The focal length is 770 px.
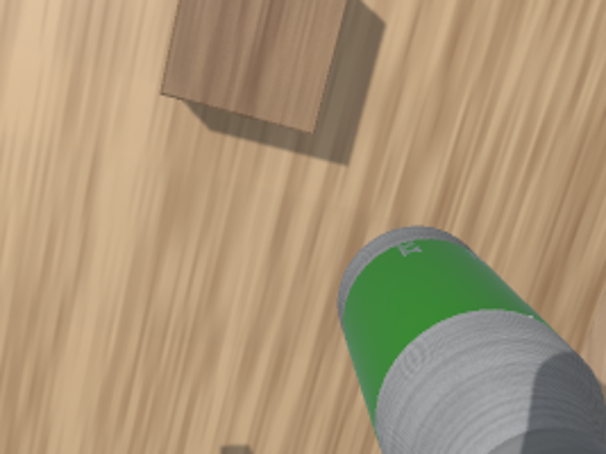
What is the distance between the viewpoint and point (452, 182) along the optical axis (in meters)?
0.217

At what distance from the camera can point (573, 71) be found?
8.34 inches

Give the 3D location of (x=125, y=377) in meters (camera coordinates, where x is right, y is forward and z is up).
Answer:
(-0.050, 0.225, -0.043)

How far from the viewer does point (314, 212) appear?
21.7cm

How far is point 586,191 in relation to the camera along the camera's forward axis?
8.68 inches

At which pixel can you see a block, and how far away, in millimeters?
(255, 30), 180 millimeters

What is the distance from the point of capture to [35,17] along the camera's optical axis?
201 mm

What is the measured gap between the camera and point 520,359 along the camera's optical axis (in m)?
0.133

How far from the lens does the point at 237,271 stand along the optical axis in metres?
0.219

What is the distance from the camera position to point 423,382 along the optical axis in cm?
13.8

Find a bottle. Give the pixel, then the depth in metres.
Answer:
[495, 434], 0.122 metres
